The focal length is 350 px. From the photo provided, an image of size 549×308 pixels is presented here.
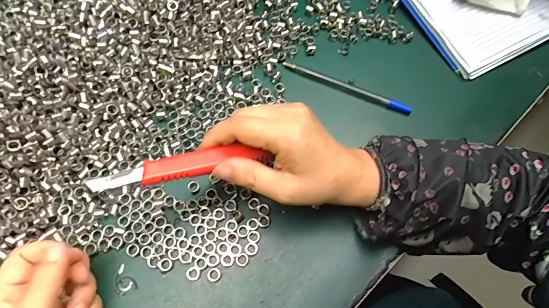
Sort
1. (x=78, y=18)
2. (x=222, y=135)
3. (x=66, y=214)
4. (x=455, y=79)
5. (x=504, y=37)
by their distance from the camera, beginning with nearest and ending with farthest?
1. (x=222, y=135)
2. (x=66, y=214)
3. (x=78, y=18)
4. (x=455, y=79)
5. (x=504, y=37)

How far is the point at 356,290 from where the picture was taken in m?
0.293

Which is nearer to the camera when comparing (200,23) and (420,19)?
(200,23)

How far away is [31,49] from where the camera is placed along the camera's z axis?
1.017 feet

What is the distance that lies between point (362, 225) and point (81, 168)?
0.254 metres

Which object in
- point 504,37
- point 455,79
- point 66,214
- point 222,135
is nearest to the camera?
point 222,135

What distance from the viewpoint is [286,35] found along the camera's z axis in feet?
1.270

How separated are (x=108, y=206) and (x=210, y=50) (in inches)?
7.24

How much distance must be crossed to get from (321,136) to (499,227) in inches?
6.38

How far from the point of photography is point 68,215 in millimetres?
296

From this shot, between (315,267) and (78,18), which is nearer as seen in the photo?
(315,267)

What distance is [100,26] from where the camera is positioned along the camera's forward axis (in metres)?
0.333

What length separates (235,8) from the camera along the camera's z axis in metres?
0.390

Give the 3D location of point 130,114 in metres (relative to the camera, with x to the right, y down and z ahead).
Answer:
(-0.136, -0.038, 0.329)

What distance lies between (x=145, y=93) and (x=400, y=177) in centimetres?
24.5

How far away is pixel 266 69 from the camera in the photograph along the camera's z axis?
37.0 cm

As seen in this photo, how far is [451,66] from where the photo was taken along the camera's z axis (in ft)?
1.281

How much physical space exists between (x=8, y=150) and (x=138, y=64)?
13.2 cm

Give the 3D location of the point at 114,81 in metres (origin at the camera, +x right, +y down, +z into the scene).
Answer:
(-0.151, -0.069, 0.327)

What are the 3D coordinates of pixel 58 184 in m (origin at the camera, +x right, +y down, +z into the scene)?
(-0.191, 0.027, 0.307)

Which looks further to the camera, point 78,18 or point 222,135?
point 78,18

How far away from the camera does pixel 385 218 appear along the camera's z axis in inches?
10.60

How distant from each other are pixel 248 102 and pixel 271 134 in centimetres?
13.2
